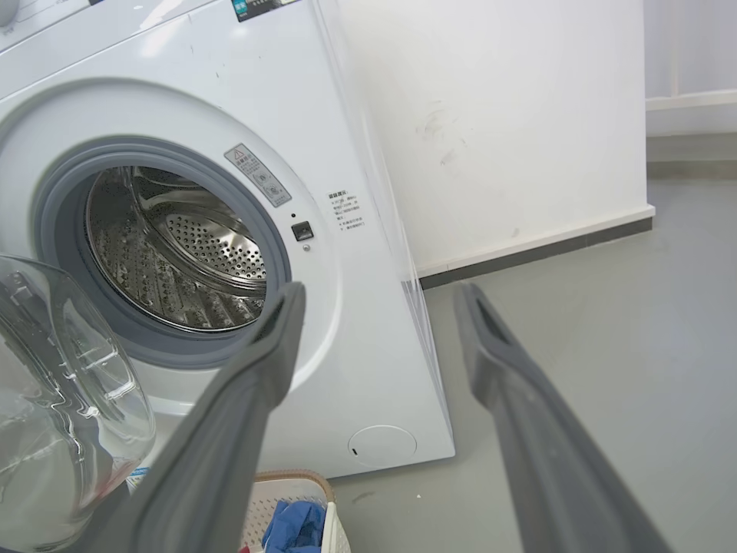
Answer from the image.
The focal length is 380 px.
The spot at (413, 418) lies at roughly 60.5 cm from the camera.
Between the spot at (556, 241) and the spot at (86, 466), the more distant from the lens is the spot at (556, 241).
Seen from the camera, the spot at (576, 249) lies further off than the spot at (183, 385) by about 48.3 cm.
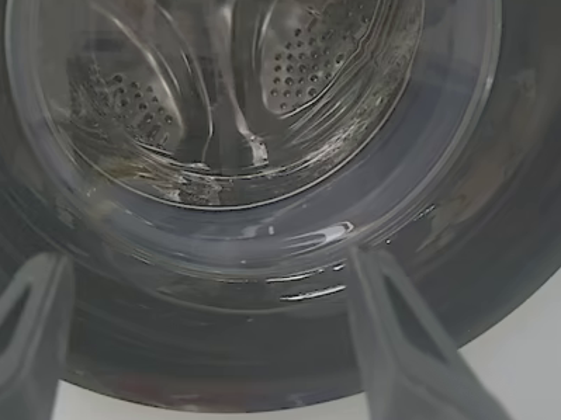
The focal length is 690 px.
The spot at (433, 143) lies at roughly 49.8 cm from the camera.
